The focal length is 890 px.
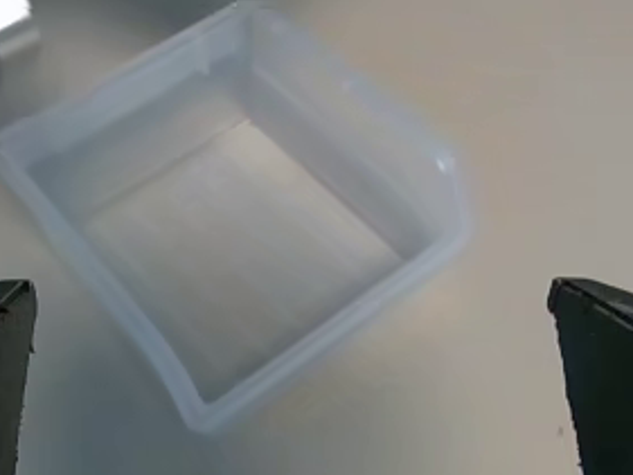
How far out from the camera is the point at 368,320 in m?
0.266

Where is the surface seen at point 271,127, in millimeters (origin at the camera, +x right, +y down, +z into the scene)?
(-16, -39, 314)

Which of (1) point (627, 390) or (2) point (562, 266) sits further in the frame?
(2) point (562, 266)

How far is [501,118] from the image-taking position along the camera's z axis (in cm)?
31.7

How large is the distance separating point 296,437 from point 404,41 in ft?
0.541

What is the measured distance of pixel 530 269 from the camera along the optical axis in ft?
0.916

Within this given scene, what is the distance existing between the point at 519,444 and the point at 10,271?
0.161m

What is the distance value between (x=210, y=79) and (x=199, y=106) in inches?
0.40

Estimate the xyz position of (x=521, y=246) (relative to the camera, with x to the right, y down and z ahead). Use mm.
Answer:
(63, 3, 284)

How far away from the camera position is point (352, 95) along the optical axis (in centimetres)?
30.5

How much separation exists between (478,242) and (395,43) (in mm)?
94

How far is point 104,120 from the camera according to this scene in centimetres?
29.7

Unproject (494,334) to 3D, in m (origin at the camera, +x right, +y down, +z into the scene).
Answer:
(0.051, 0.028, 0.265)

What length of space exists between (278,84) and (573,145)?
102 mm

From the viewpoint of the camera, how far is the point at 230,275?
0.276 metres

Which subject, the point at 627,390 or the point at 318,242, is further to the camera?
the point at 318,242

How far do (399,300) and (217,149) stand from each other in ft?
0.282

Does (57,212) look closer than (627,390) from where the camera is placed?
No

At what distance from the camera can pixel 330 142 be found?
307 millimetres

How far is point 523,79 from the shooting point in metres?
0.328

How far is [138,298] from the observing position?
10.67 inches
